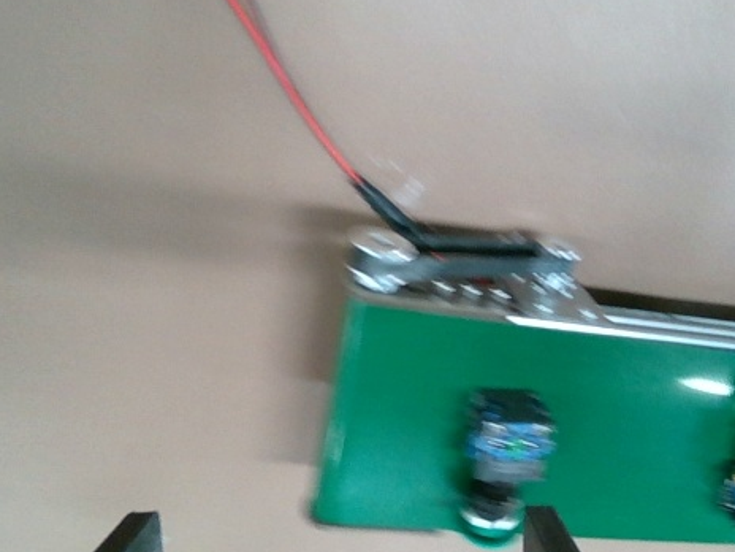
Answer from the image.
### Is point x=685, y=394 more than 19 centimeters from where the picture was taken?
yes

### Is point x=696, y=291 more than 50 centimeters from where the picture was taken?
no

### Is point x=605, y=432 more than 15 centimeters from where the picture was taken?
yes

